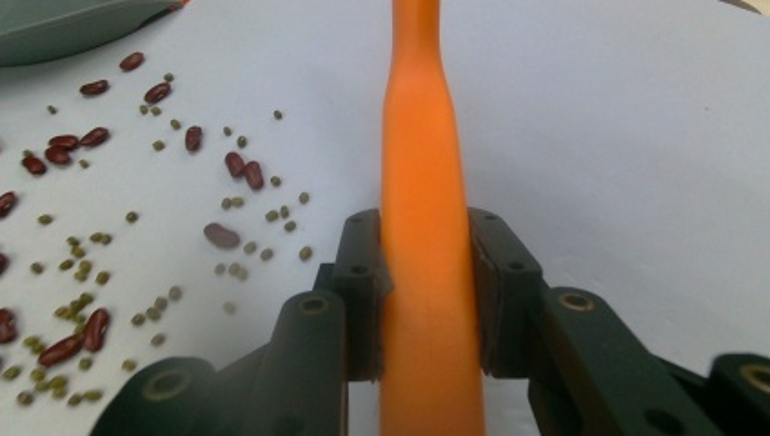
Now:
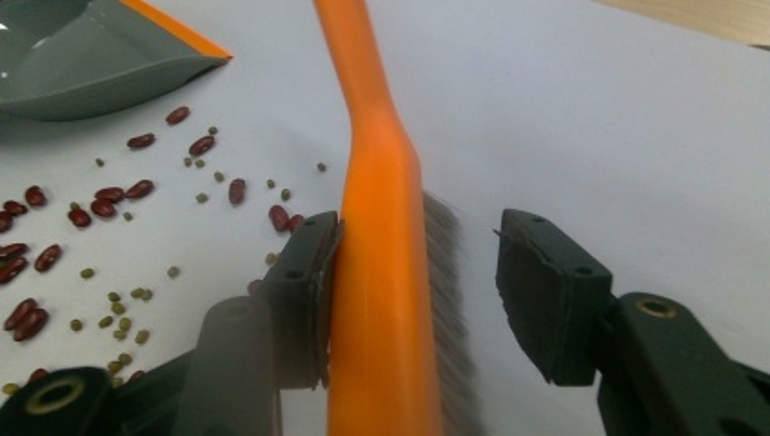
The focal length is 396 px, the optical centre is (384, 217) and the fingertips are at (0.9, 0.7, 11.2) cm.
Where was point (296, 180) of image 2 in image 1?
[253, 127]
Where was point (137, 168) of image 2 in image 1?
[91, 115]
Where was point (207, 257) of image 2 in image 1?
[165, 202]
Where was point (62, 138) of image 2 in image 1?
[11, 85]
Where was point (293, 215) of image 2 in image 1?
[248, 161]
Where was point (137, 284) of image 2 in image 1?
[95, 229]
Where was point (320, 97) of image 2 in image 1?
[278, 43]
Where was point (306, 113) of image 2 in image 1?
[263, 60]
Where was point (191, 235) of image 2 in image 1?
[149, 181]
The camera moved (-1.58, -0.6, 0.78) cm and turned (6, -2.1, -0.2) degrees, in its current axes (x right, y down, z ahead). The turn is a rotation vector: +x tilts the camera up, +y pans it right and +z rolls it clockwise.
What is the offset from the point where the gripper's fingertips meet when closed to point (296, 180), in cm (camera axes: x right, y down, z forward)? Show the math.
Same point in image 1: (253, 127)
Lens distortion: small
With the camera's turn undone = (253, 127) rotated by (-6, 2.1, 0.2) degrees = (271, 170)
Shift in x = 271 − 296 = -25 px
Pixels from centre = 271 − 384 = -113 px
Depth = (focal length × move right − pixels from centre × move ahead) ÷ shift = (396 × (-1.58) − (-113) × 0.78) ÷ (-25) = (-625.68 − (-88.14)) ÷ (-25) = -537.54 ÷ (-25) = 21.5 cm
Right of the camera = (x − centre x) × depth ÷ focal length = (296 − 384) × 21.5 ÷ 396 = -4.8 cm
Down from the camera = (y − centre y) × depth ÷ focal length = (180 − 217) × 21.5 ÷ 396 = -2.0 cm
Offset = (right, down, depth) − fingertips = (-4.8, -2.0, 21.5) − (0.9, 0.7, 11.2) = (-5.7, -2.7, 10.3) cm
Would the fingertips close on that exact spot? no
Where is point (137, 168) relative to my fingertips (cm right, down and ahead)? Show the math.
Same point in image 1: (91, 115)
Lens distortion: small
With the camera's turn undone = (91, 115) rotated by (-6, 2.1, 0.2) degrees = (119, 159)
Shift in x = 119 − 137 = -18 px
Pixels from centre = 119 − 384 = -265 px
Depth = (focal length × move right − pixels from centre × move ahead) ÷ shift = (396 × (-1.58) − (-265) × 0.78) ÷ (-18) = (-625.68 − (-206.7)) ÷ (-18) = -418.98 ÷ (-18) = 23.3 cm
Right of the camera ≈ -14.7 cm
Down from the camera ≈ -2.9 cm
Offset = (right, down, depth) − fingertips = (-14.7, -2.9, 23.3) − (0.9, 0.7, 11.2) = (-15.6, -3.6, 12.1) cm
Would the fingertips close on that exact spot? no
